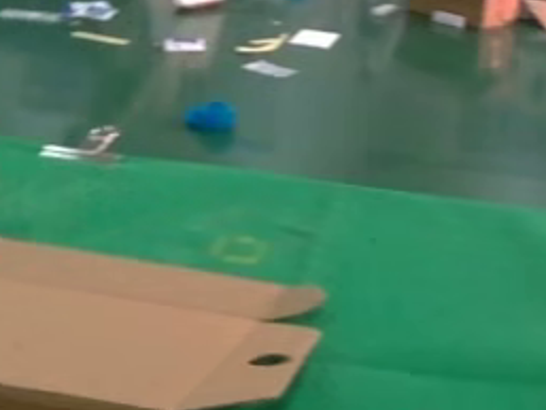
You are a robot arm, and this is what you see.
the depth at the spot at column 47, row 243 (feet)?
2.3
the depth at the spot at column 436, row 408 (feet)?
1.7
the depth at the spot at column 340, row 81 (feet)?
11.1
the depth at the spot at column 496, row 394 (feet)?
1.7
